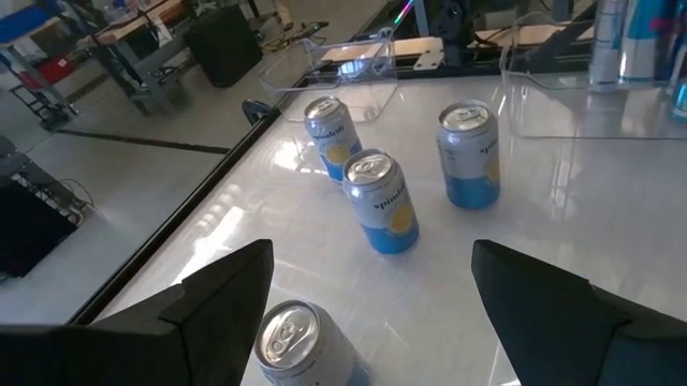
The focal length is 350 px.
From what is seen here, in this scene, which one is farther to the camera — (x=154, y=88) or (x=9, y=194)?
(x=154, y=88)

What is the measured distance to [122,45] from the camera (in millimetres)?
3124

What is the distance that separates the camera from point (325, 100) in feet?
1.65

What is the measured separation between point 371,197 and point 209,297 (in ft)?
0.96

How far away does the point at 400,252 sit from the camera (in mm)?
427

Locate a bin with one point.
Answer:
(633, 43)

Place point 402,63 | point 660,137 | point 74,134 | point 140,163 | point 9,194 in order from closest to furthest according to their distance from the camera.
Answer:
point 660,137 → point 402,63 → point 9,194 → point 140,163 → point 74,134

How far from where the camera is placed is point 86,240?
2.25 m

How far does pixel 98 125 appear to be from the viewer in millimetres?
3754

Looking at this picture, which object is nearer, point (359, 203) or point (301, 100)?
point (359, 203)

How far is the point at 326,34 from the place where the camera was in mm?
3564

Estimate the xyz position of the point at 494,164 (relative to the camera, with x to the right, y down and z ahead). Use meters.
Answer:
(0.166, -0.035, 0.389)

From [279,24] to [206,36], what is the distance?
1.28m

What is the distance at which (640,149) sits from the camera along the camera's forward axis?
417 millimetres

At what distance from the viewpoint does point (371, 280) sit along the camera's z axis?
16.31 inches

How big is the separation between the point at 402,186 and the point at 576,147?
0.864 ft

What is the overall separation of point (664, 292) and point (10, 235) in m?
2.99

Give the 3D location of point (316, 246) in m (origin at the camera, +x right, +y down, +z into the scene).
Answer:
(-0.042, 0.069, 0.481)
